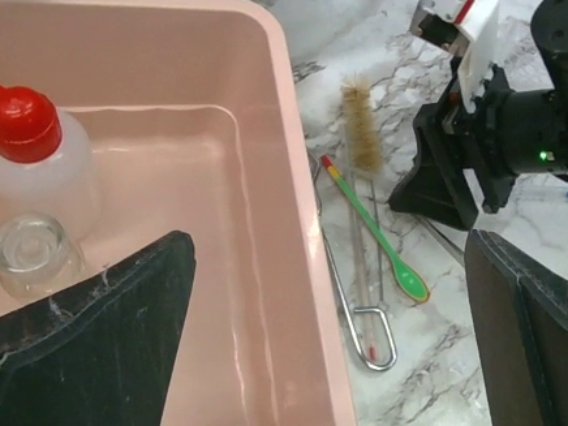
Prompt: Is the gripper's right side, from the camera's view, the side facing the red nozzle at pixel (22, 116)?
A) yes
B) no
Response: B

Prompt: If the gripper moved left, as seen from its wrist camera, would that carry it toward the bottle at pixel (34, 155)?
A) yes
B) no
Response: A

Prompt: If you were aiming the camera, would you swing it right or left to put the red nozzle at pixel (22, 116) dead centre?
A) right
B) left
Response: B

